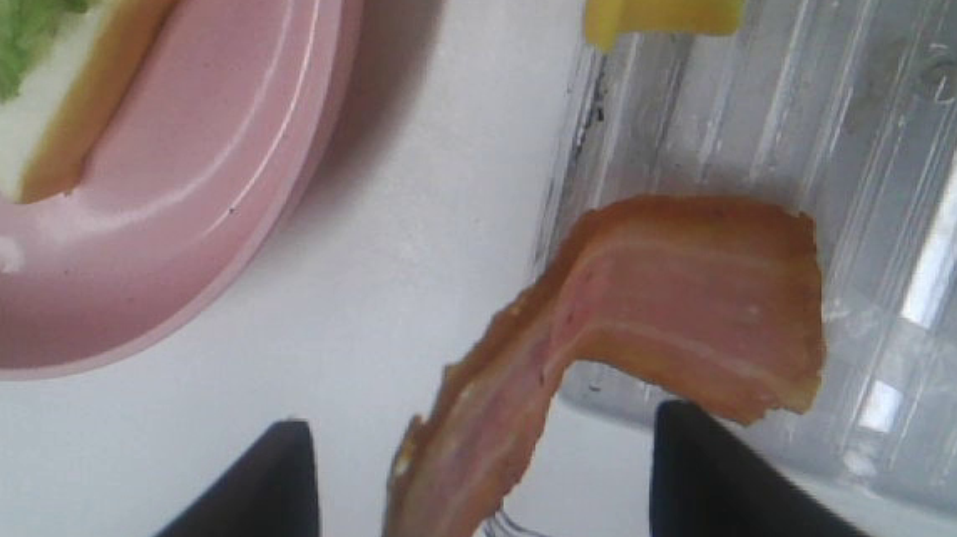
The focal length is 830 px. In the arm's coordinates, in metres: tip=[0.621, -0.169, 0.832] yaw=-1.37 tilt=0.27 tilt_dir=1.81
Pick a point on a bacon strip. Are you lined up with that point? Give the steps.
Bacon strip: at (693, 293)
Where the gripper would land: (469, 471)
Error right in the image ≈ 0.031 m
Error up in the image ≈ 0.003 m
Image right, in the arm's axes = (cos(yaw), sin(yaw)) = (cos(-1.37), sin(-1.37)) = (0.199, -0.980)
Image up, in the arm's axes = (-sin(yaw), cos(yaw)) = (0.980, 0.199)
Move = error right × image right + error up × image up = 0.031 × (0.199, -0.980) + 0.003 × (0.980, 0.199) = (0.009, -0.030) m
Target = tip + move = (0.621, -0.169) + (0.009, -0.030) = (0.630, -0.199) m
Distance to move = √(0.009² + (-0.030)²) = 0.031 m
Lined up (within 0.02 m)? 0.031 ≥ 0.02, so no
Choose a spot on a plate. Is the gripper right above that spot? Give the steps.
Plate: at (57, 285)
Where the gripper would land: (469, 471)
Error right in the image ≈ -0.128 m
Error up in the image ≈ -0.018 m (measured parallel to the ground, though from here the point appears above the landing spot)
Image right, in the arm's axes = (cos(yaw), sin(yaw)) = (cos(-1.37), sin(-1.37)) = (0.199, -0.980)
Image up, in the arm's axes = (-sin(yaw), cos(yaw)) = (0.980, 0.199)
Move = error right × image right + error up × image up = -0.128 × (0.199, -0.980) + (-0.018) × (0.980, 0.199) = (-0.043, 0.122) m
Target = tip + move = (0.621, -0.169) + (-0.043, 0.122) = (0.578, -0.047) m
Distance to move = √((-0.043)² + 0.122²) = 0.129 m
Lined up (within 0.02 m)? 0.129 ≥ 0.02, so no
